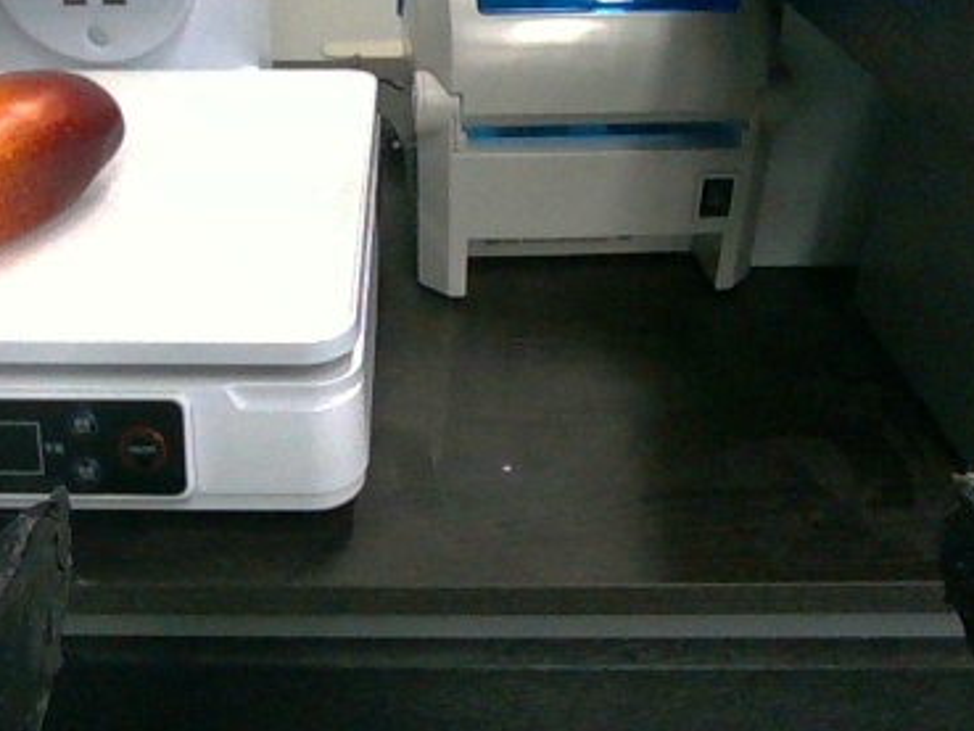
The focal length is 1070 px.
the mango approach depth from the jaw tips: 29.1 cm
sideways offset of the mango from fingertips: 15.8 cm left
